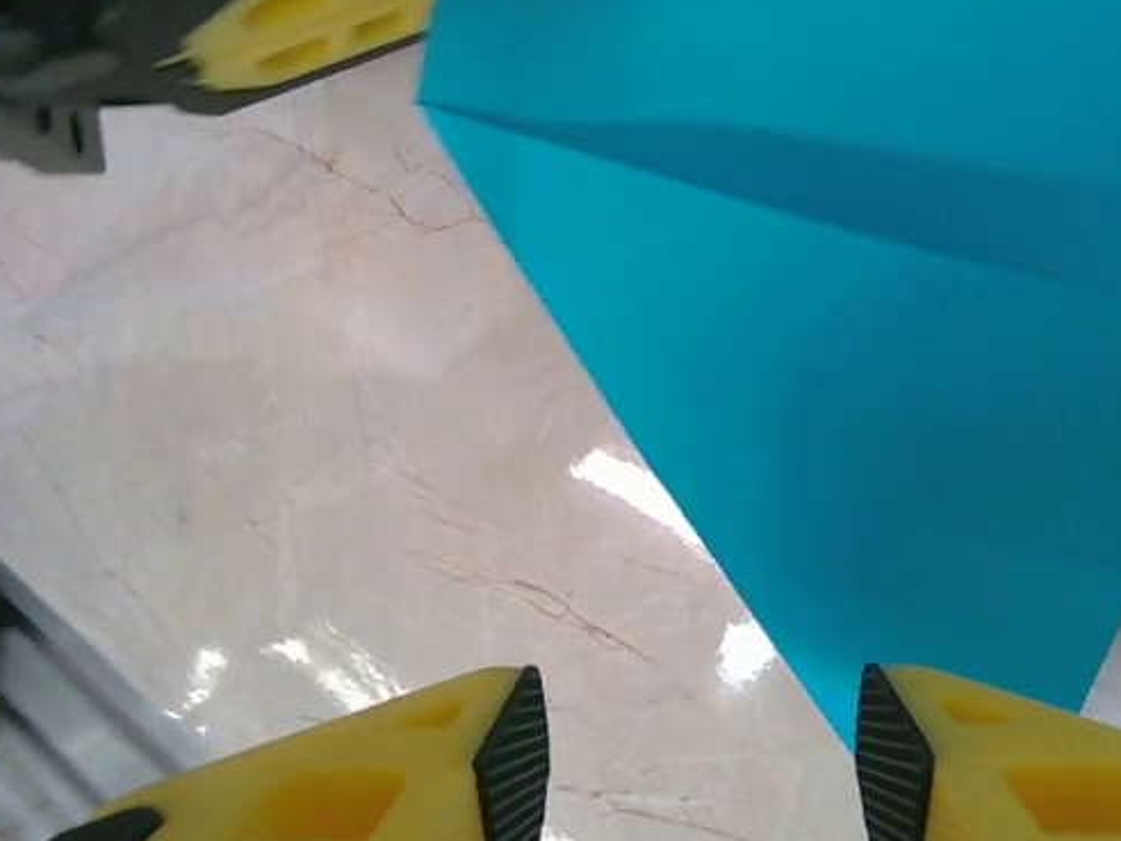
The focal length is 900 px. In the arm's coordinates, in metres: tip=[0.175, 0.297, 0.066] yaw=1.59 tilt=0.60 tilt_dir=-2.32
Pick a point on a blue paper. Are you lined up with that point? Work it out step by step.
Blue paper: pixel (933, 456)
Going straight down, the gripper lands at: (811, 613)
Error right in the picture ≈ 0.016 m
Error up in the picture ≈ 0.023 m
Picture right, in the arm's axes = (cos(yaw), sin(yaw)) = (cos(1.59), sin(1.59)) = (-0.019, 1.000)
Picture up, in the arm's axes = (-sin(yaw), cos(yaw)) = (-1.000, -0.019)
Move = error right × picture right + error up × picture up = 0.016 × (-0.019, 1.000) + 0.023 × (-1.000, -0.019) = (-0.023, 0.016) m
Goal = tip + move = (0.175, 0.297) + (-0.023, 0.016) = (0.152, 0.313) m
Length of the move = √((-0.023)² + 0.016²) = 0.028 m
Lined up (within 0.02 m)? 0.028 ≥ 0.02, so no
